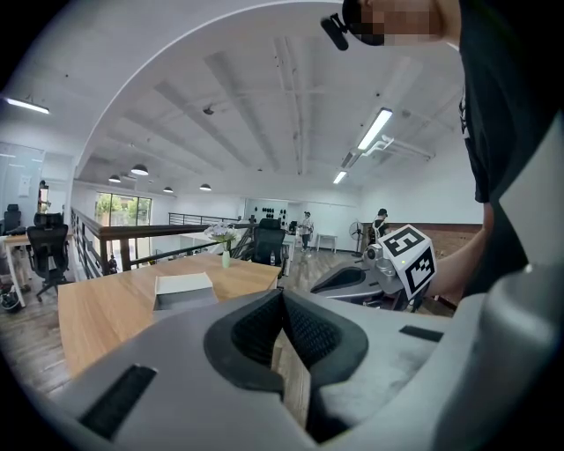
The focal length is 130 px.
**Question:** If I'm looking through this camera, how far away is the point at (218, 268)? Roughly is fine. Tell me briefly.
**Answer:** The distance between the lens and the point at (218, 268) is 0.91 m.

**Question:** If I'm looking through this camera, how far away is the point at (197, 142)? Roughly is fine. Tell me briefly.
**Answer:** The distance between the lens and the point at (197, 142) is 3.79 m.

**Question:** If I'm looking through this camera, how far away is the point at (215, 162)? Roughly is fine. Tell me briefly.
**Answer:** The distance between the lens and the point at (215, 162) is 5.38 m.

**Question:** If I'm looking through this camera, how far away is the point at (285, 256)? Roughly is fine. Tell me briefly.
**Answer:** The distance between the lens and the point at (285, 256) is 1.81 m.

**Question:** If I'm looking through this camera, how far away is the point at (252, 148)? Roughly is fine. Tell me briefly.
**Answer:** The distance between the lens and the point at (252, 148) is 4.35 m.

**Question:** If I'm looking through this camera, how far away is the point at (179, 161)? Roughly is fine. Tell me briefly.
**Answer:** The distance between the lens and the point at (179, 161) is 4.71 m.

